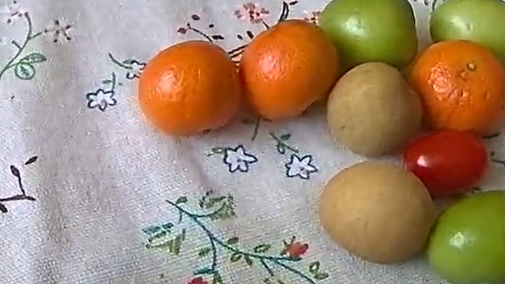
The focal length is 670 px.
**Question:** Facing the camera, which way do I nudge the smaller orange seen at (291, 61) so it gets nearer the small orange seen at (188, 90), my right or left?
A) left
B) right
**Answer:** B

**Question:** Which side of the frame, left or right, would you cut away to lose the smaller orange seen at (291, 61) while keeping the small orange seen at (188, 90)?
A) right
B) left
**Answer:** A

